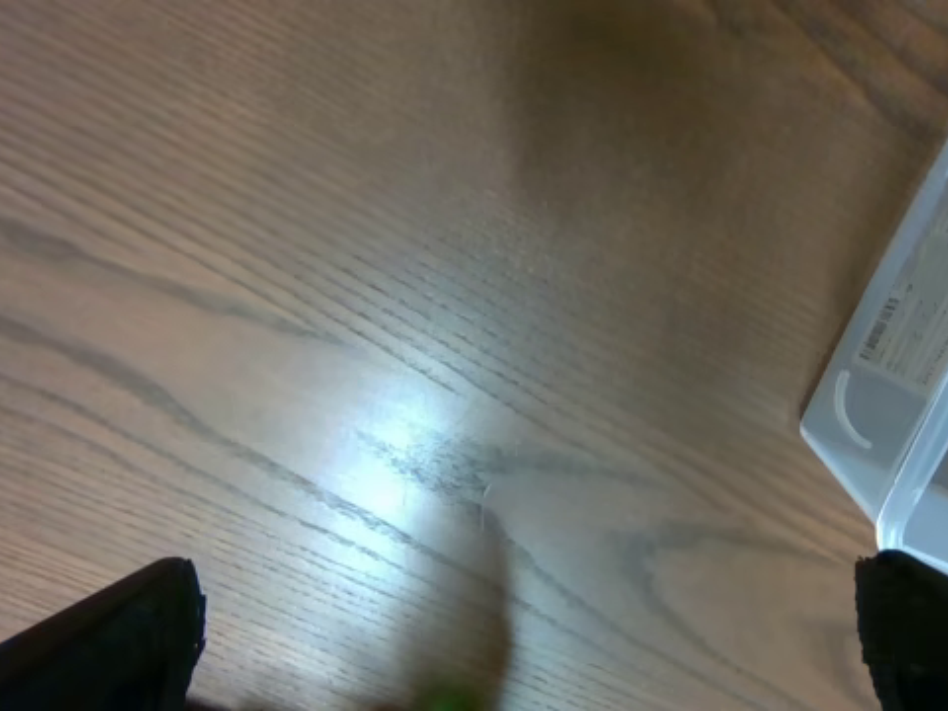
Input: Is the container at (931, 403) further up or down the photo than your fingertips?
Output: Up.
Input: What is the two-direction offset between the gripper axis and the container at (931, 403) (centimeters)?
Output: 11.4cm right, 2.4cm down.
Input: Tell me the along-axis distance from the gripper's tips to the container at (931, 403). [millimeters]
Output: 94mm.
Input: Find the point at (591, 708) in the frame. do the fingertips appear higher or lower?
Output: Higher.
